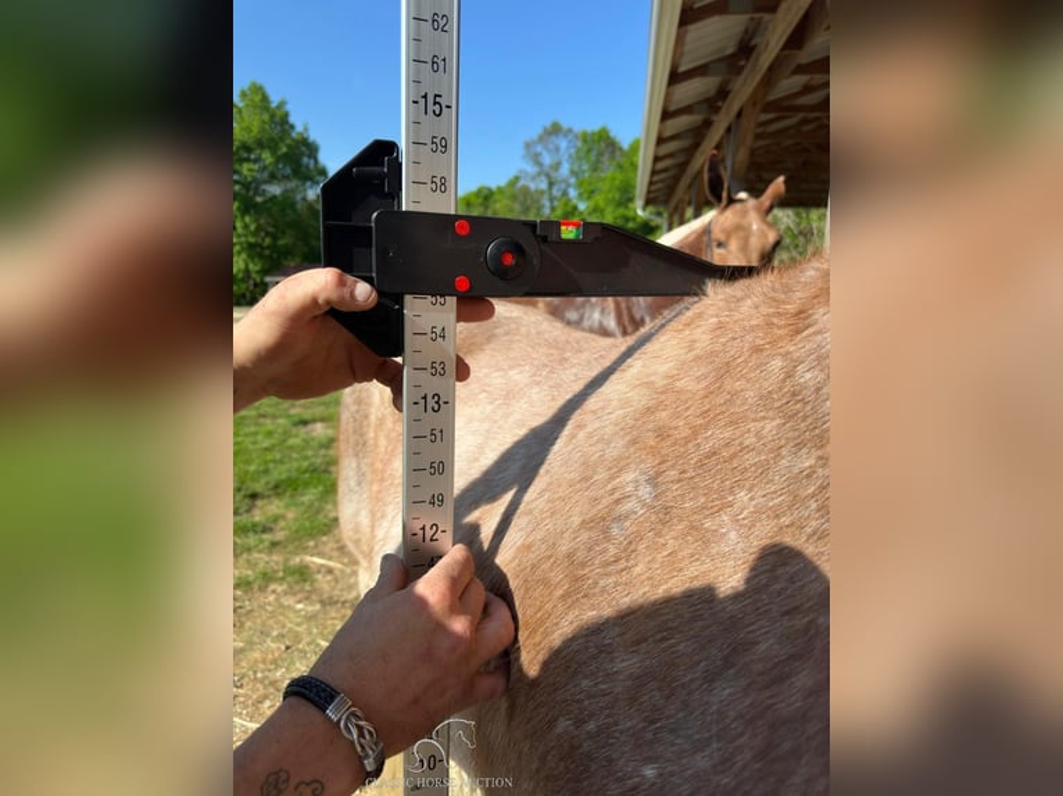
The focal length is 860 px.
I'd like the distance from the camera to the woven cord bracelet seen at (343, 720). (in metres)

That's 0.538 m.

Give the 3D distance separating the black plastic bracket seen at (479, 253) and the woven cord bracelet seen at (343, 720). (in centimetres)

Just about 31.4 cm.

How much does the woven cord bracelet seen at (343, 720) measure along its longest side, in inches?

About 3.1 in.

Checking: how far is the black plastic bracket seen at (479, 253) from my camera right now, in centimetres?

Maybe 57.9 cm.

